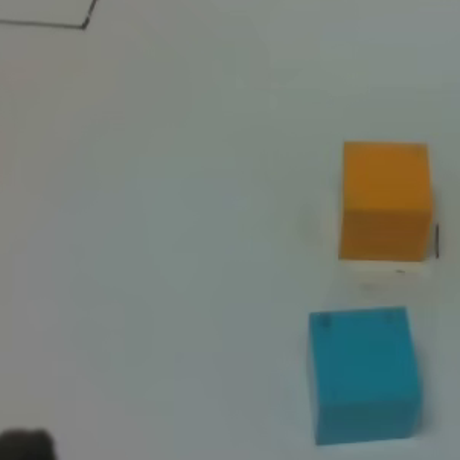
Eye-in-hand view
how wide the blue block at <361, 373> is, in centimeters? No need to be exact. roughly 4 centimeters
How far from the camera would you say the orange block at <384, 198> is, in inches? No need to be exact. About 16 inches from the camera.
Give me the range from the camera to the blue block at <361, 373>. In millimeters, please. Estimated at 358 millimeters.
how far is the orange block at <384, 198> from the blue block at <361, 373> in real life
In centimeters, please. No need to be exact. 9 centimeters or so.
